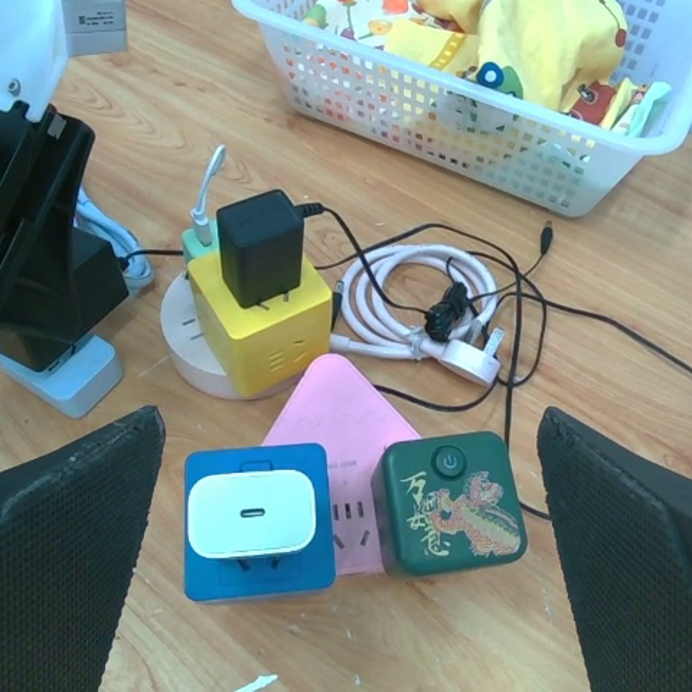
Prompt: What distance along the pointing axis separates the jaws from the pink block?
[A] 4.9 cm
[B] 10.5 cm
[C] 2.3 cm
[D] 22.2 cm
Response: [B] 10.5 cm

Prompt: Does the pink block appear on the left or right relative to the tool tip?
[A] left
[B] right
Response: [A] left

